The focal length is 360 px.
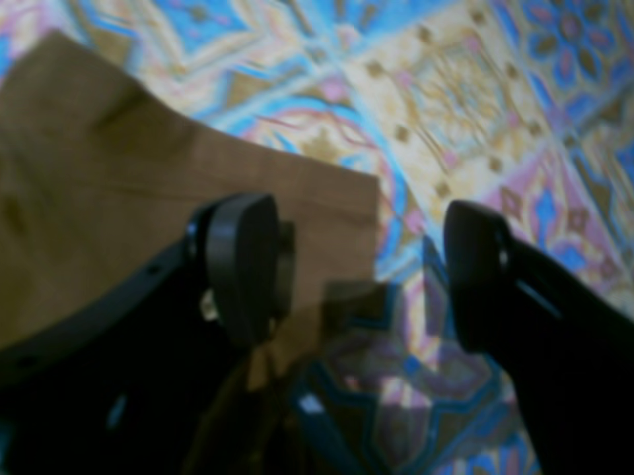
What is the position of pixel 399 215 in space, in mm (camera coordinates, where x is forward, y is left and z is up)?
(159, -37, 10)

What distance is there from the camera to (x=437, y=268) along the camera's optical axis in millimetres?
159

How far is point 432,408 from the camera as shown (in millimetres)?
158

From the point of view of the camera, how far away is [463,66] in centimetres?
16.9

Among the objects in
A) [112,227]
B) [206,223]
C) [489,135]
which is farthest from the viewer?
[489,135]

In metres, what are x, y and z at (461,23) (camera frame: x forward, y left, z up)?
(0.171, -0.071, 0.105)

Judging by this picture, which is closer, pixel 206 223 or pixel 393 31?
pixel 206 223

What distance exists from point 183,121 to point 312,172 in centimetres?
5.2

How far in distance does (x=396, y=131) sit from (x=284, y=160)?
0.053 meters

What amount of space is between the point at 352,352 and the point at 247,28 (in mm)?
144

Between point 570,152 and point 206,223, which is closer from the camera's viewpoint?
point 206,223

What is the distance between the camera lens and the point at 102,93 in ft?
0.445

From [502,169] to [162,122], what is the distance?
5.86 inches

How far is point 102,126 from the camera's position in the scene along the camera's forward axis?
0.417ft

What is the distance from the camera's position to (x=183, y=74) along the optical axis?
15.0 centimetres

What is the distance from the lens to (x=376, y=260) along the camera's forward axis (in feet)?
0.513

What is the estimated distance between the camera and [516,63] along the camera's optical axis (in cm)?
17.3

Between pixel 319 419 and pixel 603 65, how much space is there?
23.2 cm

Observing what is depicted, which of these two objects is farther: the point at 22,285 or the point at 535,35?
the point at 535,35

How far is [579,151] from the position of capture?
176mm

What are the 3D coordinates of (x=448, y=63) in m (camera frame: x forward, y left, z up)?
(0.168, -0.063, 0.083)

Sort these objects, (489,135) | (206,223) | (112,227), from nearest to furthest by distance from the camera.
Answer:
(206,223)
(112,227)
(489,135)

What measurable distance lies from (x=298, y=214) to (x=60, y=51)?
104 mm
